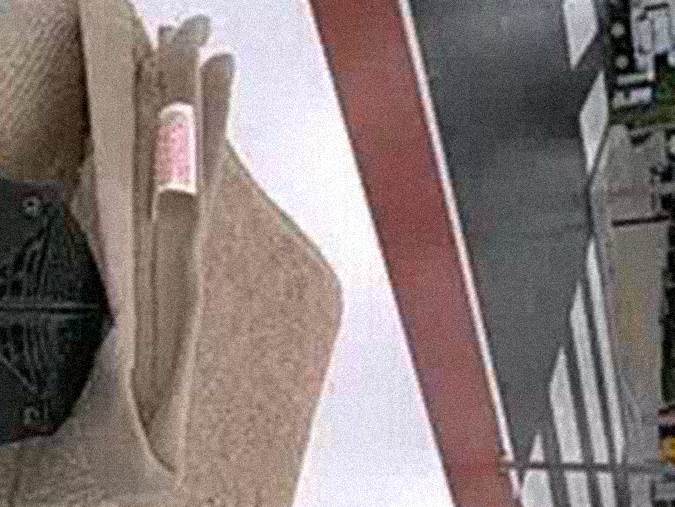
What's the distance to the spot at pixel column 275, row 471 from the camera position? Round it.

32 cm

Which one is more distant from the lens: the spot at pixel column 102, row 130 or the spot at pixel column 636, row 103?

The spot at pixel column 636, row 103

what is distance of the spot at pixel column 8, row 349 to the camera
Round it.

18 cm

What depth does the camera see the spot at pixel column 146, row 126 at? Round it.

25 cm

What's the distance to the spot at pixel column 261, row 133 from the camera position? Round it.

39 cm

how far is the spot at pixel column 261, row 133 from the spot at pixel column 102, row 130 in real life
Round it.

16 cm

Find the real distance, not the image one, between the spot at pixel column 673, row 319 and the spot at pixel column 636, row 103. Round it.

233 cm

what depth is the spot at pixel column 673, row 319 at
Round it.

771 cm

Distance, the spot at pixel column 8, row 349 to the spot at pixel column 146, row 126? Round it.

10 cm

